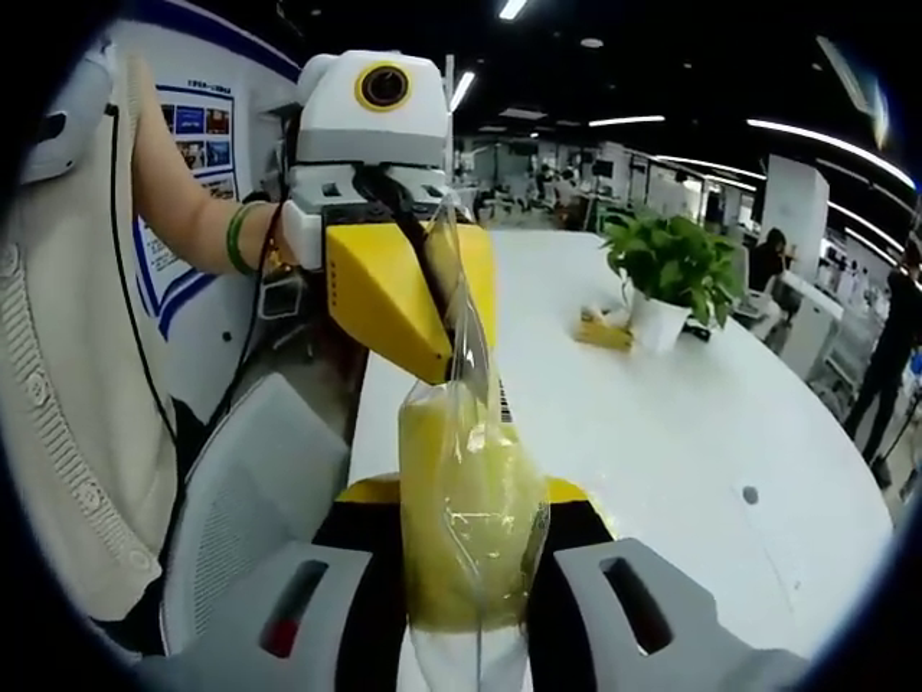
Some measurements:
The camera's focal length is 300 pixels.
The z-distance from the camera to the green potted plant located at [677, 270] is forty-seven centimetres.
